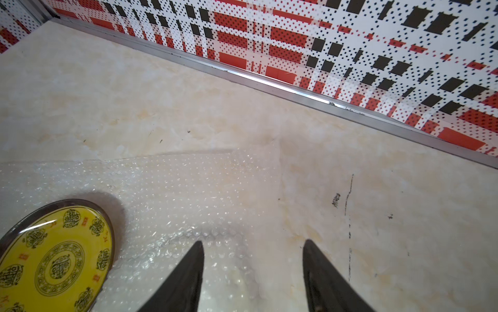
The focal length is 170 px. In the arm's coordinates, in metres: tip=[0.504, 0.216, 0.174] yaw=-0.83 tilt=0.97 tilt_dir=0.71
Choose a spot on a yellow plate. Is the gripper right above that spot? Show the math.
Yellow plate: at (57, 248)
Spot straight below the gripper: (245, 255)
Offset right in the image: about -0.247 m
Offset up in the image: about 0.006 m
Image right, in the arm's axes = (cos(yaw), sin(yaw)) = (cos(-0.83), sin(-0.83)) = (0.675, -0.738)
Image up, in the arm's axes = (-sin(yaw), cos(yaw)) = (0.738, 0.675)
Move = offset right * image right + offset up * image up = -0.247 * (0.675, -0.738) + 0.006 * (0.738, 0.675) = (-0.162, 0.186) m
Goal = tip + move = (0.504, 0.216) + (-0.162, 0.186) = (0.342, 0.402) m
Length of the move = sqrt((-0.162)^2 + 0.186^2) = 0.247 m
Lined up (within 0.02 m)? 0.247 >= 0.02, so no
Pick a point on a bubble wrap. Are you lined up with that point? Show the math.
Bubble wrap: at (172, 200)
Spot straight below the gripper: (245, 255)
Offset right in the image: about -0.111 m
Offset up in the image: about 0.066 m
Image right, in the arm's axes = (cos(yaw), sin(yaw)) = (cos(-0.83), sin(-0.83)) = (0.675, -0.738)
Image up, in the arm's axes = (-sin(yaw), cos(yaw)) = (0.738, 0.675)
Move = offset right * image right + offset up * image up = -0.111 * (0.675, -0.738) + 0.066 * (0.738, 0.675) = (-0.026, 0.126) m
Goal = tip + move = (0.504, 0.216) + (-0.026, 0.126) = (0.478, 0.342) m
Length of the move = sqrt((-0.026)^2 + 0.126^2) = 0.129 m
Lined up (within 0.02 m)? 0.129 >= 0.02, so no
